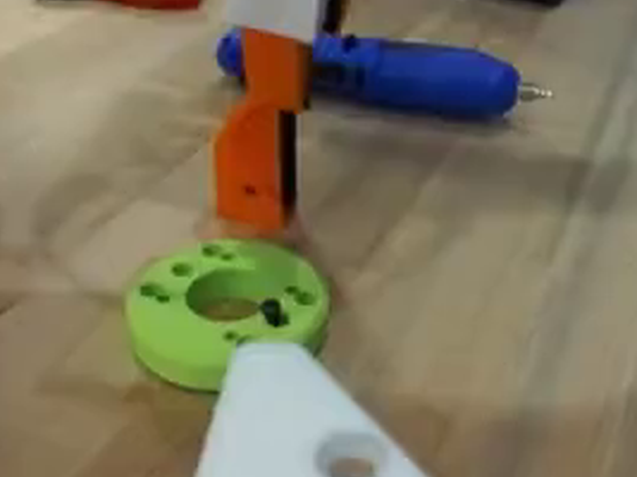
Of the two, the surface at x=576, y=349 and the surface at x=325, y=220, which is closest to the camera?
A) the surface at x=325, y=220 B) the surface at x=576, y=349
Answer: B)
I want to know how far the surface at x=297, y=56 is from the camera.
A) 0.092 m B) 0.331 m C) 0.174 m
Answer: B)
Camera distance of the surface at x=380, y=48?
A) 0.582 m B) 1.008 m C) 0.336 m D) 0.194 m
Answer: A)
